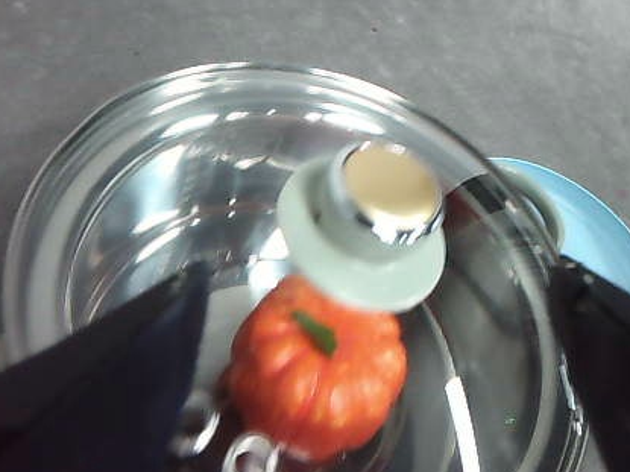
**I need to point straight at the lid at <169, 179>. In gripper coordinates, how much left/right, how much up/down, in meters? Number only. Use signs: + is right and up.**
(-0.101, -0.061)

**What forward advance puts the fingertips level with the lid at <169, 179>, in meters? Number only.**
0.188

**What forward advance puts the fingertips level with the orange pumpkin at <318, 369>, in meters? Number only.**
0.129

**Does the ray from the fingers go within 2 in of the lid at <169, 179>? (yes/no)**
no

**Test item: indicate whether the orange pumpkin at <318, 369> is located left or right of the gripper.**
left

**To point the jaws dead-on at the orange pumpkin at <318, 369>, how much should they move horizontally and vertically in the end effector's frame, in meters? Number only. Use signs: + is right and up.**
(-0.027, -0.124)

